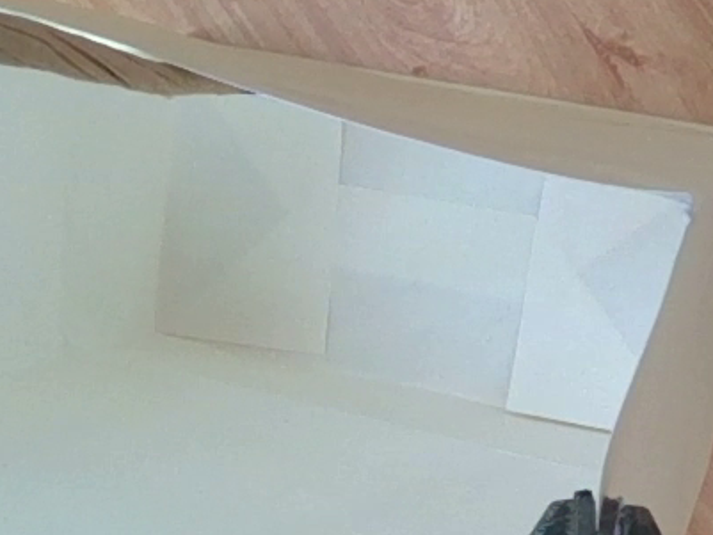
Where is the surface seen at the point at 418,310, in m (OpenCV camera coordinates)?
(0.023, 0.015, 0.403)

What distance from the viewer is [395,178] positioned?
15.71 inches

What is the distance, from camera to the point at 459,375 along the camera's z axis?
0.402 metres

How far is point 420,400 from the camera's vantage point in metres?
0.399

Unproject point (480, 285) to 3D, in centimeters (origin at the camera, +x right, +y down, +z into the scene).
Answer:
(4.3, 0.6, 39.4)

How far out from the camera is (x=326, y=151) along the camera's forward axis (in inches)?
15.92

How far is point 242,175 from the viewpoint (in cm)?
41.1

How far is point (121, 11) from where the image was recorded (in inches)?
17.55

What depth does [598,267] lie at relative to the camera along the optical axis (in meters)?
0.380

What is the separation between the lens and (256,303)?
0.417m

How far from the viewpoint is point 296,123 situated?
40.6 cm
